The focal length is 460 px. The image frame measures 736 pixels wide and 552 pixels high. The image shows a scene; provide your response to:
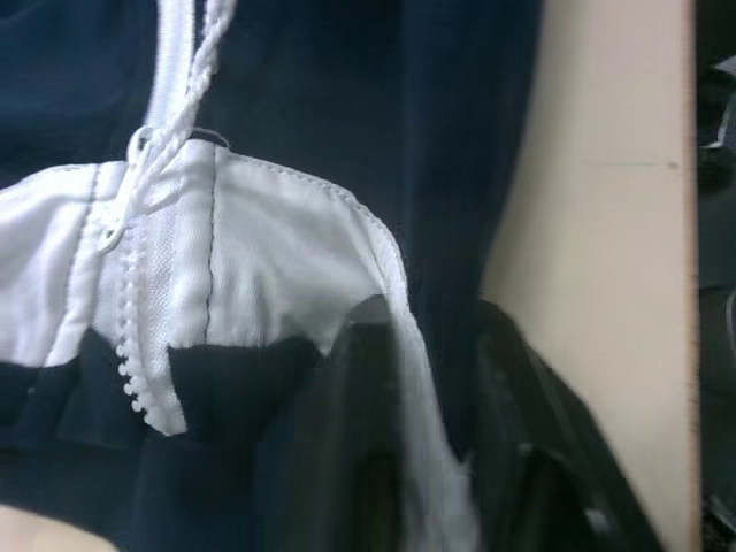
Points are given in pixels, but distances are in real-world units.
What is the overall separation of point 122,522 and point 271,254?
0.063 m

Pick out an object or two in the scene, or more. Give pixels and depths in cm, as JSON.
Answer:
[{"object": "white zipper", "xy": [144, 230], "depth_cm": 9.7}]

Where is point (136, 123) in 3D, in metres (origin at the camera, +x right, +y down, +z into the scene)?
(-0.056, -0.037, 0.108)

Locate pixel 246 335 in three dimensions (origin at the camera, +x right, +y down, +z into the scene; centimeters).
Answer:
(-2.4, 1.1, 8.8)

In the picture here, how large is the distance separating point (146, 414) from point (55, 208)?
0.175 ft

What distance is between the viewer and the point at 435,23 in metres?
0.087

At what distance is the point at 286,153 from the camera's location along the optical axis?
0.103 m

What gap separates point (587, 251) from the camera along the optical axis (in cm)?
9.7

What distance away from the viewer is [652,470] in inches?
3.32

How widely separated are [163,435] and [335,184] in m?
0.063

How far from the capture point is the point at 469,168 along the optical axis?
79 millimetres

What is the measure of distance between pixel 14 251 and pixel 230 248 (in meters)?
0.050

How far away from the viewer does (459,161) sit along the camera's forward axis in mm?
80

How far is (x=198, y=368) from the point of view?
8.7 cm

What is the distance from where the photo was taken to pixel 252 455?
0.087 m
